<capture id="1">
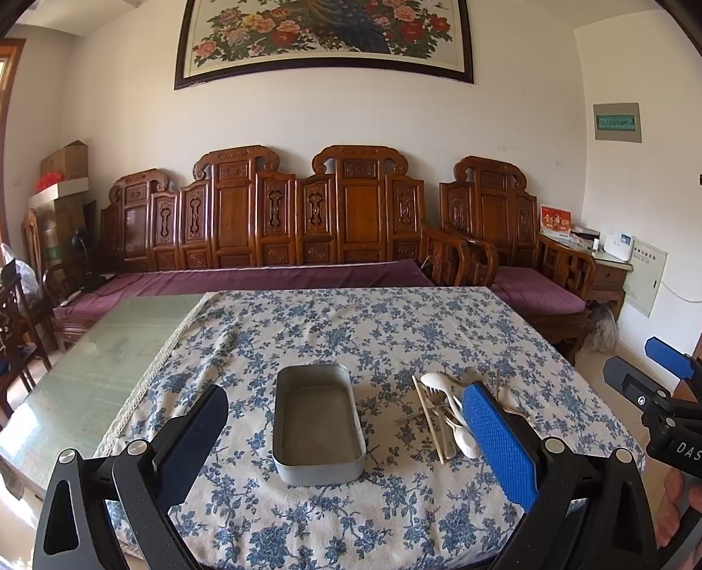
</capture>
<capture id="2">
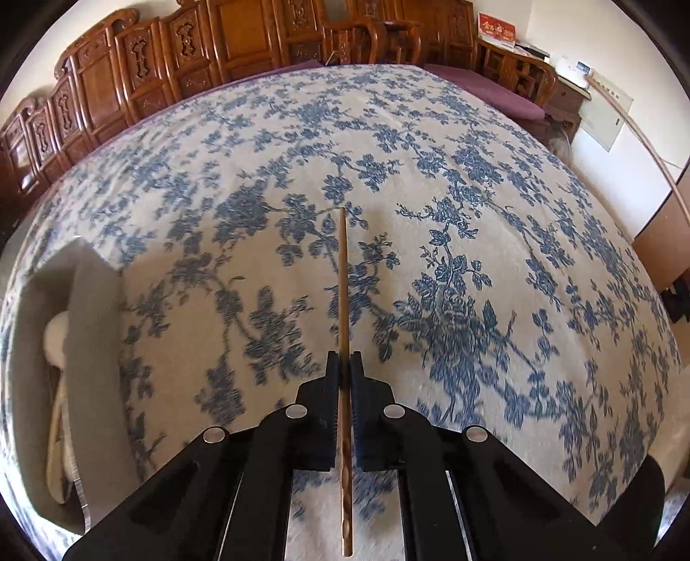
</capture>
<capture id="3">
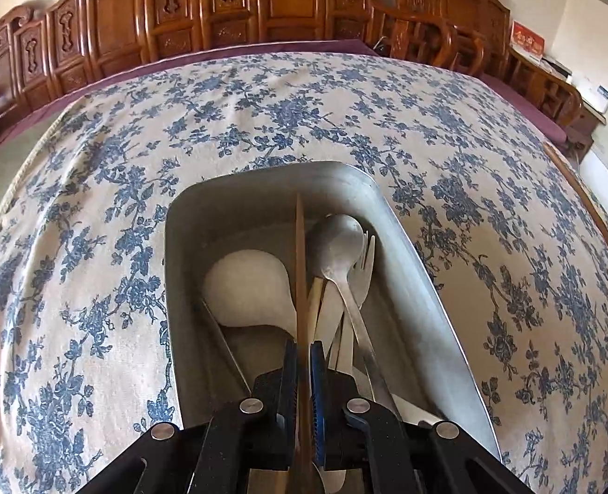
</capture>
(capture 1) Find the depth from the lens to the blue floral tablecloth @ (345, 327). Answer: Its depth is about 2.4 feet.
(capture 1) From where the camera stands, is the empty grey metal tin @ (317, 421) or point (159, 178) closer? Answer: Pretty sure it's the empty grey metal tin @ (317, 421).
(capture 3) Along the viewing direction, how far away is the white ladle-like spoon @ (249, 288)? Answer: Looks like 0.5 feet.
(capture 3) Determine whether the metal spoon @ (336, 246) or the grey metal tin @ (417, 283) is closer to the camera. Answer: The grey metal tin.
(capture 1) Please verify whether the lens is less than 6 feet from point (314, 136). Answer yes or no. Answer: yes
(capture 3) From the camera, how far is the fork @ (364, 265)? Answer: Estimated at 0.6 feet.
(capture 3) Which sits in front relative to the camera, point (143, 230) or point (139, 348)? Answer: The nearer one is point (139, 348).
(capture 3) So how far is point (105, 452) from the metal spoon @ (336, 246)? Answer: Roughly 0.6 feet in a straight line.
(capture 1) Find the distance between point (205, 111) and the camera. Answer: Looks like 4.4 feet.
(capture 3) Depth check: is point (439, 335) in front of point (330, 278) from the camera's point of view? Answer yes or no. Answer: yes
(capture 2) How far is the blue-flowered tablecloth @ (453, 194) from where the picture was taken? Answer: 0.7 feet.
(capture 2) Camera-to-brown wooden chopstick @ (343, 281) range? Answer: Approximately 0.5 feet.
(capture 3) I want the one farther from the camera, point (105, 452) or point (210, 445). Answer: Point (105, 452) is further.
